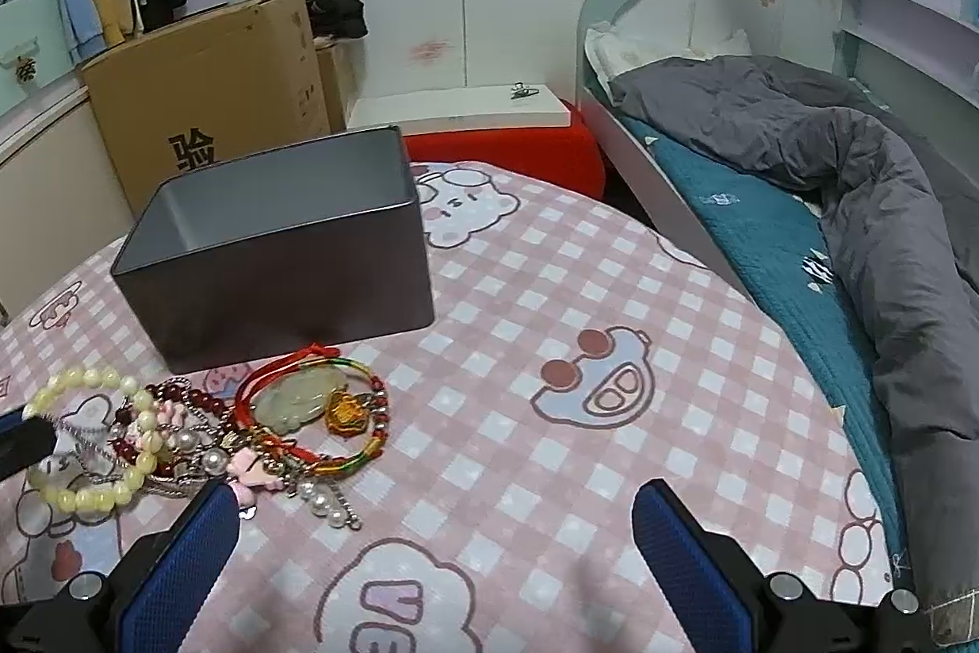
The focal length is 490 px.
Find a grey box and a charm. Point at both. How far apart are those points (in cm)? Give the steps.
Grey box: pixel (266, 254), depth ≈ 18.9 cm
Charm: pixel (346, 412), depth ≈ 19.5 cm
Offset in the image plane ≈ 7.2 cm
Depth offset = 19.5 − 18.9 = 0.6 cm
Total distance = √(offset in the image plane² + depth offset²) = √(7.2² + 0.6²) = 7.2 cm
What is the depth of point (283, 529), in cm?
16.8
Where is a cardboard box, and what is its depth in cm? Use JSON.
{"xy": [227, 82], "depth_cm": 75.8}
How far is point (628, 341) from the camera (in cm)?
21.6
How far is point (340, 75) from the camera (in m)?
1.164
